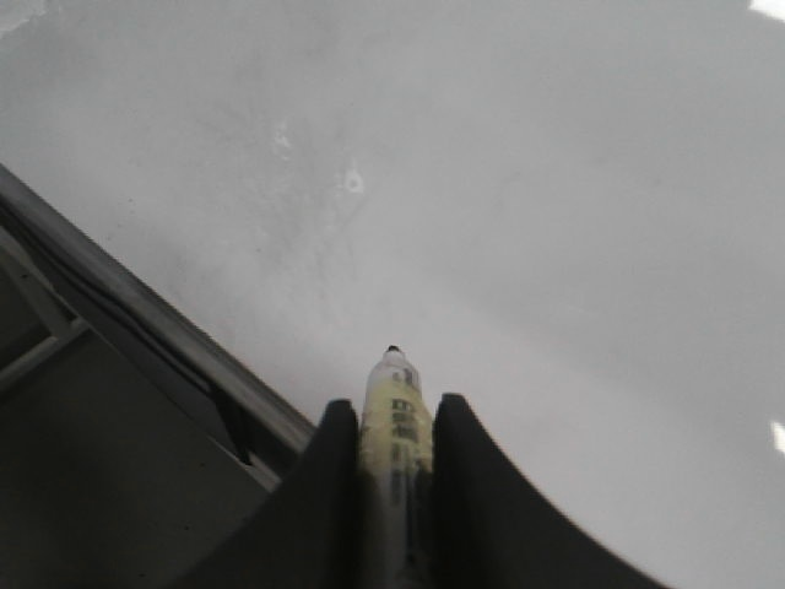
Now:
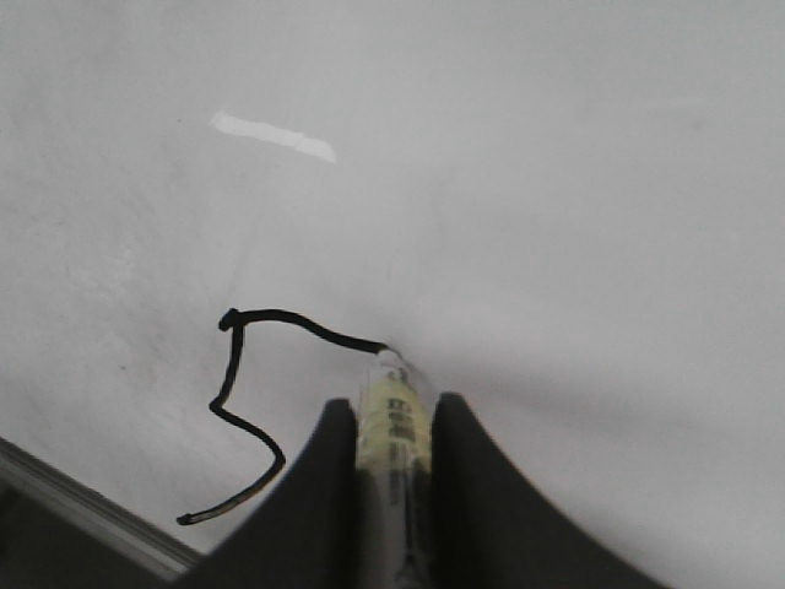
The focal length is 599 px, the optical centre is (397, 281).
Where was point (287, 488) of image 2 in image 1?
on the gripper
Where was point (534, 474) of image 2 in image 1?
[536, 395]
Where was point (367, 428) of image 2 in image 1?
moved
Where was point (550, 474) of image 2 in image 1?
[546, 396]
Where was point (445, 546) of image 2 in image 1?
on the gripper
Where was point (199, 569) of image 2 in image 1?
on the gripper
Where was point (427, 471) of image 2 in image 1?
on the gripper
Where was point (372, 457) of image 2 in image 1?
moved
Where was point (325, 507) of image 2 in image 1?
on the gripper
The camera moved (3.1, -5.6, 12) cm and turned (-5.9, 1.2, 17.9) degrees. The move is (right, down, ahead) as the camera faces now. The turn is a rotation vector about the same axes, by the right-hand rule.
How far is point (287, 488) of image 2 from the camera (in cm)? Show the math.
Match in image 1: it moves with the camera, so can't triangulate
Estimated depth ≈ 8.3 cm
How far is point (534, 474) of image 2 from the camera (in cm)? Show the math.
Match in image 1: (536, 395)
Lens distortion: small
Corrected for the turn = (536, 395) rotated by (5.9, -1.2, -17.9) degrees = (540, 287)
Disparity in y = 287 - 474 = -187 px
Pixels from centre = 287 - 281 = 6 px
Depth = (focal length * move down - pixels from centre * move ahead) / disparity = (599 * (-5.6) - 6 * 12) / (-187) = (-3354.4 - 72) / (-187) = -3426.4 / (-187) = 18.3 cm
